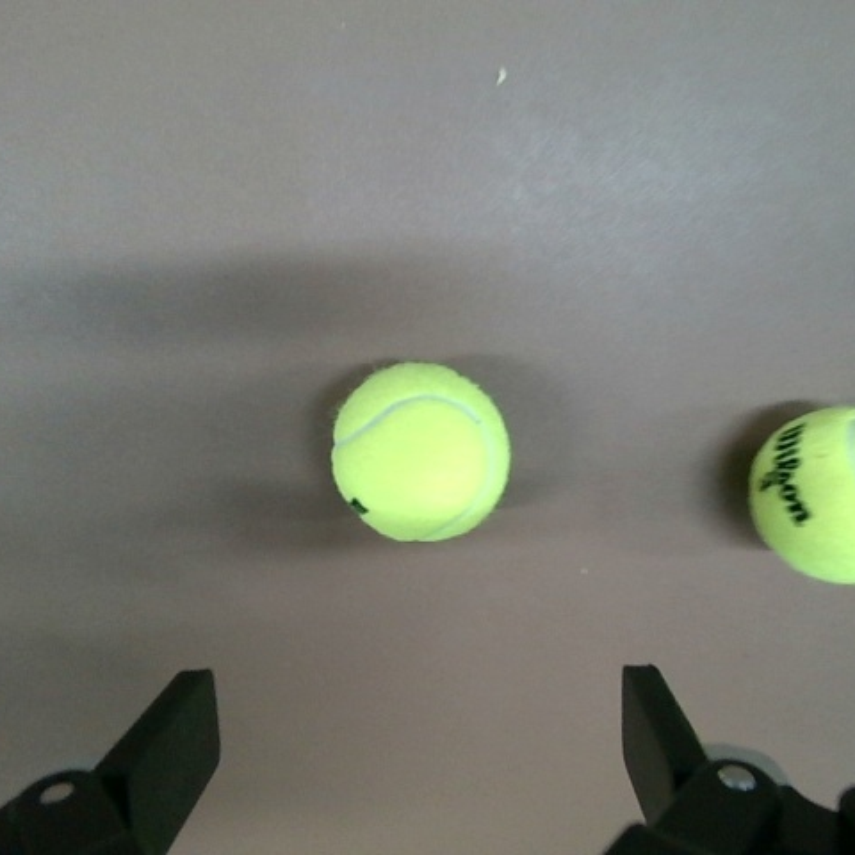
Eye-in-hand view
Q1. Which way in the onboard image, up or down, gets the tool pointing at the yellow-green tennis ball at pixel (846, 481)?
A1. Go up.

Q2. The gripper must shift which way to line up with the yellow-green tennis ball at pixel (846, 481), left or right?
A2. For the yellow-green tennis ball at pixel (846, 481), it's right.

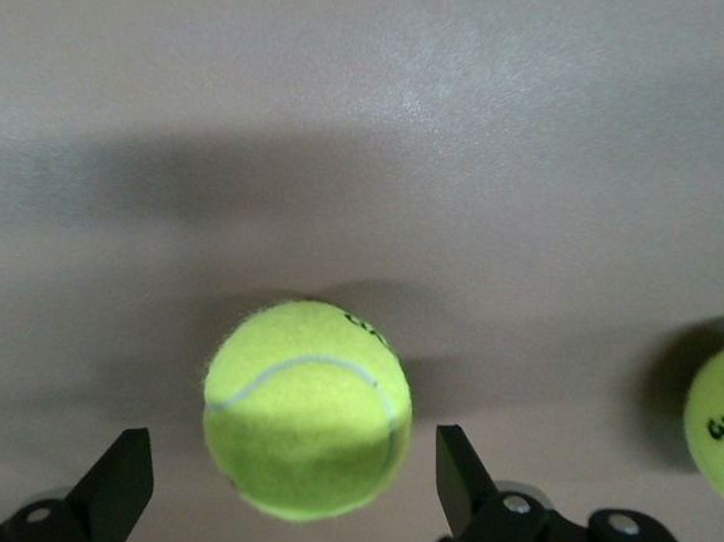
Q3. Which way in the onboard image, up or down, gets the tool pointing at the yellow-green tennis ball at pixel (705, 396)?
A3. Go up.

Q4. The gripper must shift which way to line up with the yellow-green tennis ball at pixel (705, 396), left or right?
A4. For the yellow-green tennis ball at pixel (705, 396), it's right.

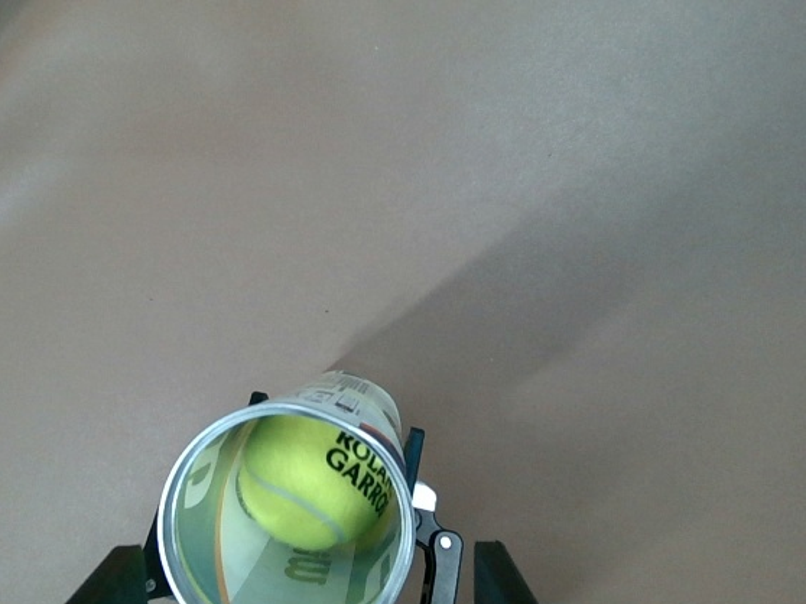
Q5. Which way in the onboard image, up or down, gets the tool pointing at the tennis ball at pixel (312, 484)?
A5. Go up.

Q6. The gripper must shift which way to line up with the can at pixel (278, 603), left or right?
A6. For the can, it's left.

